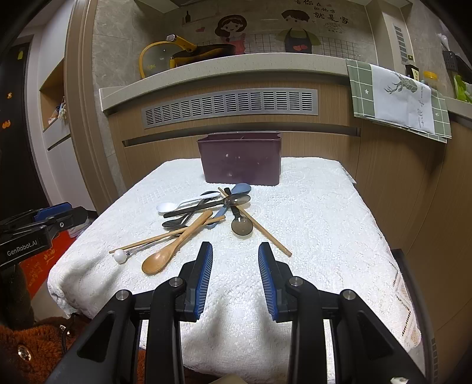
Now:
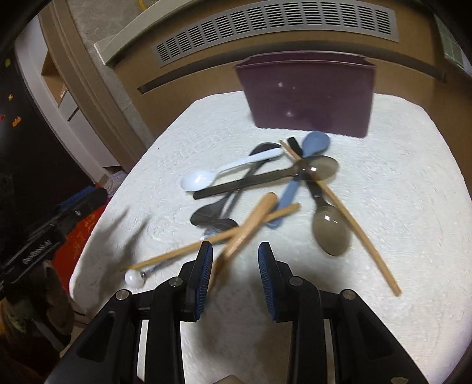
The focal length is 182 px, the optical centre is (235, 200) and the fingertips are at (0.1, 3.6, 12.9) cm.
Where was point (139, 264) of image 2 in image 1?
[125, 246]
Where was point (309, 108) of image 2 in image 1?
[242, 171]
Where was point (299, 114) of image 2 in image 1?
[236, 174]
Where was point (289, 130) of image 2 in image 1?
[226, 183]
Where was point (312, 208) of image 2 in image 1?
[232, 218]
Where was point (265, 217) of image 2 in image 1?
[204, 222]
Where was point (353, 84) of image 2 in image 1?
[268, 152]
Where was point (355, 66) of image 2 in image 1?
[269, 141]
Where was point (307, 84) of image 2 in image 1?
[240, 155]
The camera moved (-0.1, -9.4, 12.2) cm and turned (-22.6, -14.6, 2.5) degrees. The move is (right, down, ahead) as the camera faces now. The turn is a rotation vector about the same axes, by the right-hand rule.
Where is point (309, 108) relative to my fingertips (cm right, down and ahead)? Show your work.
In image 1: (242, 171)
Lens distortion: too large to triangulate
Estimated depth ~ 20.1 cm
Right of the camera ~ 9.7 cm
Down from the camera ~ -11.9 cm
Offset = (right, down, depth) - fingertips = (9.7, -11.9, 20.1) - (0.1, 3.6, 12.9) = (9.6, -15.5, 7.2) cm
Would closing now pinch that exact spot? no
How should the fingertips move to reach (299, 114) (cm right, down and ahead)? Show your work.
In image 1: (236, 174)
Lens distortion: too large to triangulate
Estimated depth ~ 21.5 cm
Right of the camera ~ 8.7 cm
Down from the camera ~ -11.6 cm
Offset = (right, down, depth) - fingertips = (8.7, -11.6, 21.5) - (0.1, 3.6, 12.9) = (8.6, -15.2, 8.6) cm
Would closing now pinch that exact spot? no
